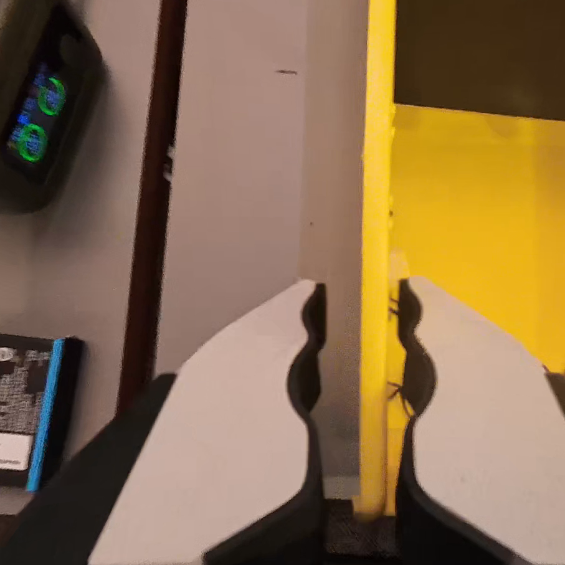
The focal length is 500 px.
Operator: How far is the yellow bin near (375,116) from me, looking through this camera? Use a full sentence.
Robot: Measured from the camera, the yellow bin near (375,116) is 11.1 centimeters away.
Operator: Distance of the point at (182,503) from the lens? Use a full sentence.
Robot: Seen from the camera, the point at (182,503) lies at a depth of 7.1 centimeters.
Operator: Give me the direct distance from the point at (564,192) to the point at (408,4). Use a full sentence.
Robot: The point at (564,192) and the point at (408,4) are 9.9 centimeters apart.
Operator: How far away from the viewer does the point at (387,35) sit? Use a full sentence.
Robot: Seen from the camera, the point at (387,35) lies at a depth of 11.4 centimeters.
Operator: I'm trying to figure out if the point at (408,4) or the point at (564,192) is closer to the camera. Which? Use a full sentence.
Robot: When the point at (408,4) and the point at (564,192) are compared by distance to the camera, the closer is the point at (408,4).
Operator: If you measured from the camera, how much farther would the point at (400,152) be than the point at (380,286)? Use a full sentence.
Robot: Subtracting the depth of the point at (380,286) from that of the point at (400,152) gives 9.5 centimeters.
